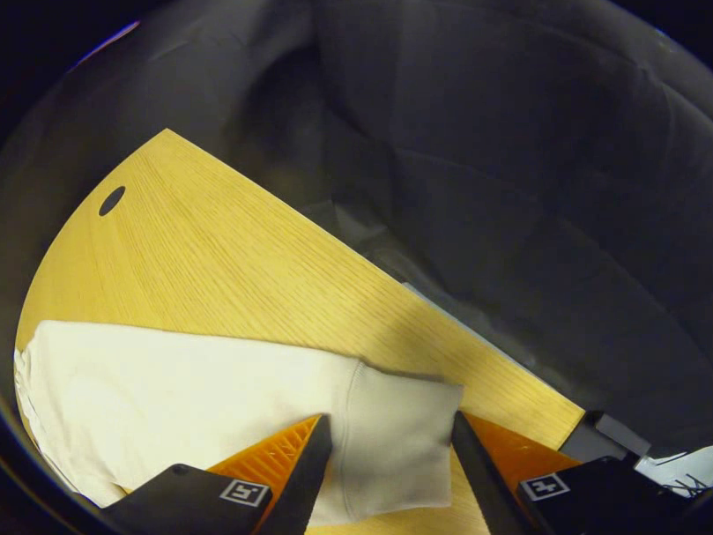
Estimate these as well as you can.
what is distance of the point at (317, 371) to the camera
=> 14.0 centimetres
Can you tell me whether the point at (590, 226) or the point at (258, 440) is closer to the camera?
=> the point at (258, 440)
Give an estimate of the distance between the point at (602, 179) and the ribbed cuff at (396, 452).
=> 46.9 centimetres
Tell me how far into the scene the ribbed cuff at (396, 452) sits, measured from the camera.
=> 11.4 centimetres
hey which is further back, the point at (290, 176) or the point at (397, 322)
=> the point at (290, 176)
